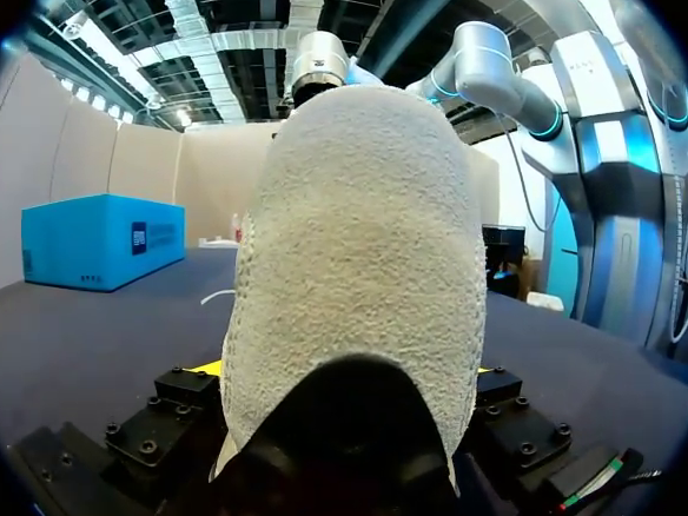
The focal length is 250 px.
Relative to the camera, is point x=542, y=190 farther off than point x=232, y=96?
no
How do point x=187, y=174 and point x=172, y=303 compare, which is closer to the camera?
point x=172, y=303
Please tell me the depth of point x=166, y=116 as seen from the camera.
3.83 m
what depth is point x=164, y=363 at
0.13 m
what depth is point x=233, y=226 at
1.97 m
Work out how far point x=542, y=190 is from point x=232, y=96.
5.28 m
How far off is point x=233, y=226 from point x=172, y=303?
1.90 m
